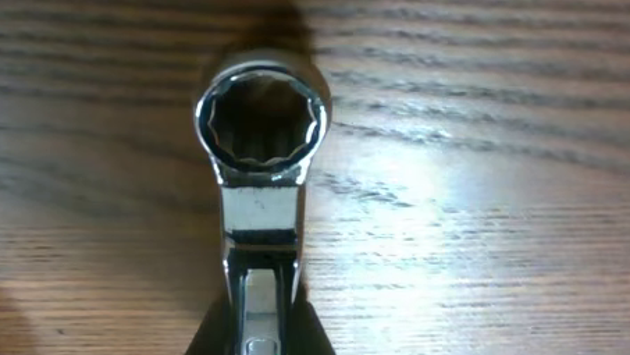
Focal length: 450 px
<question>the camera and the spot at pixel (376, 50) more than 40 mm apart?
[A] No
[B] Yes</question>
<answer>[B] Yes</answer>
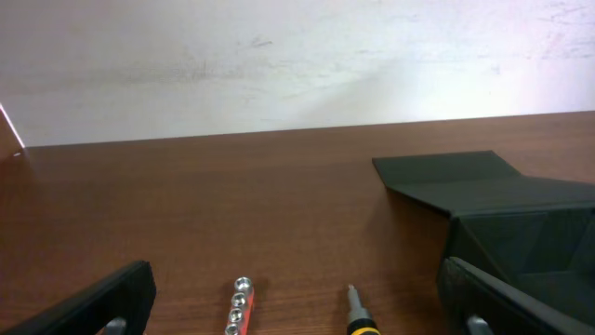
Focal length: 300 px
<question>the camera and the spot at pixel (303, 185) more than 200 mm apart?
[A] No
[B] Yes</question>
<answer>[B] Yes</answer>
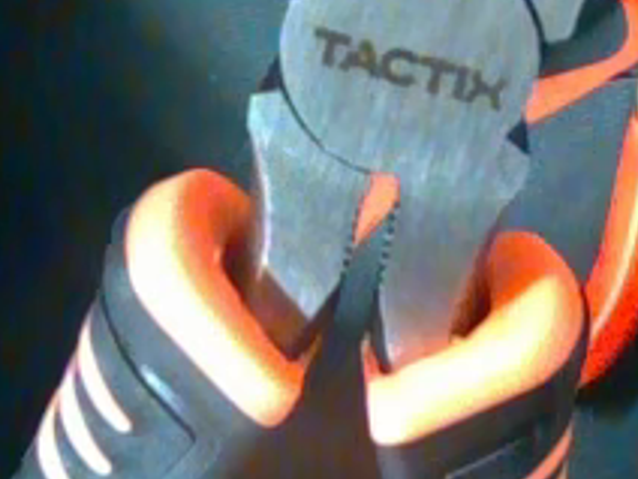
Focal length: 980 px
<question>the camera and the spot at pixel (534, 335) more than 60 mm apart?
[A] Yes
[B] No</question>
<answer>[A] Yes</answer>
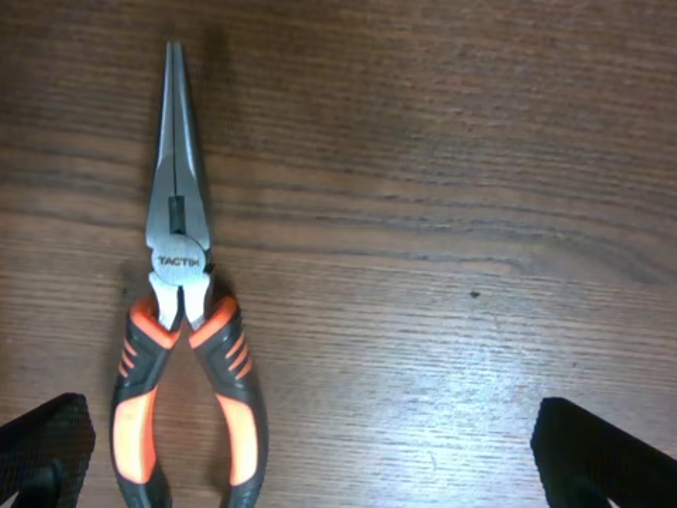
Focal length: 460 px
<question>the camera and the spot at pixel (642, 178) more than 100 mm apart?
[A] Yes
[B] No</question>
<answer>[A] Yes</answer>
